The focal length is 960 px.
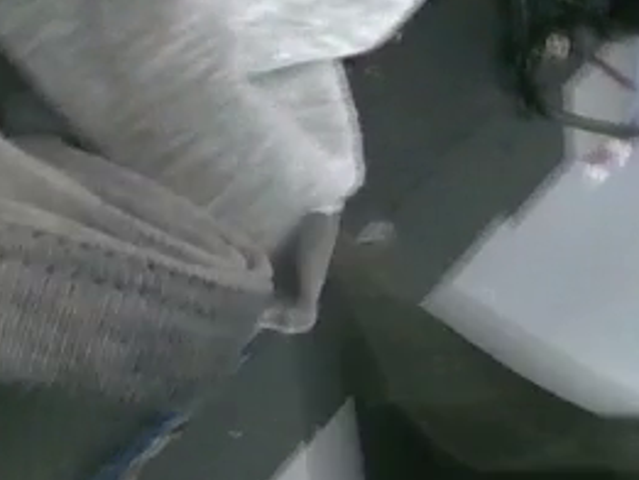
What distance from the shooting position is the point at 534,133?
0.446 m

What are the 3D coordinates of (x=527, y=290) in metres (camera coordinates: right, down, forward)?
(0.099, 0.023, 0.477)

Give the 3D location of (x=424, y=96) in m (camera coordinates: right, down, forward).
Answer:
(0.039, -0.054, 0.363)

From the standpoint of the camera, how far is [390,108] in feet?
1.133

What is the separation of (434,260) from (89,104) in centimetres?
26.8

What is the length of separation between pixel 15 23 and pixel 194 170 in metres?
0.038

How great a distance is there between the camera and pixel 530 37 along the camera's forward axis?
40.9cm

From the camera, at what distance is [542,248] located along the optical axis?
1.578ft

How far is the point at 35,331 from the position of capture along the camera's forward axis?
0.103 m

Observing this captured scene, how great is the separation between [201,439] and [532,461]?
0.869 ft

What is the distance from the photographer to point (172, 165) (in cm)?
13.9

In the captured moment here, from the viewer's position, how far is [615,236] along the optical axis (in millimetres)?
561

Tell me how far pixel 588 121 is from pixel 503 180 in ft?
0.301

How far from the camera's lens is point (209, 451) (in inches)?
12.00

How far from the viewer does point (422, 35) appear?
0.353m

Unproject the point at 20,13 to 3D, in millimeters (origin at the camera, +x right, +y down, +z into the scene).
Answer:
(-47, -36, 146)
